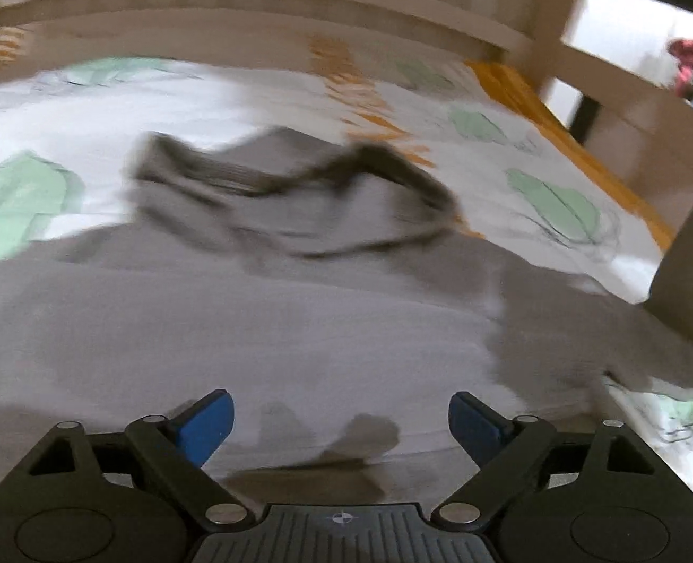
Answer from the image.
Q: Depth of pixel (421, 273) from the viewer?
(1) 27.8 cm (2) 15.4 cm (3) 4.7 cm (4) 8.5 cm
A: (1)
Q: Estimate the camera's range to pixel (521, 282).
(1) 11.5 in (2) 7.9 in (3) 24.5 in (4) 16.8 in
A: (1)
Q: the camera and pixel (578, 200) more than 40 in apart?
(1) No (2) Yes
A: (1)
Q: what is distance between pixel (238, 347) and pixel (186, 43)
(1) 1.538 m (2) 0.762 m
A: (2)
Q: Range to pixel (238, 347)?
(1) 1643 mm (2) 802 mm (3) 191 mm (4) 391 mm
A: (3)
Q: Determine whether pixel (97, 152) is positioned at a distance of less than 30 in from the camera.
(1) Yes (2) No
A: (1)
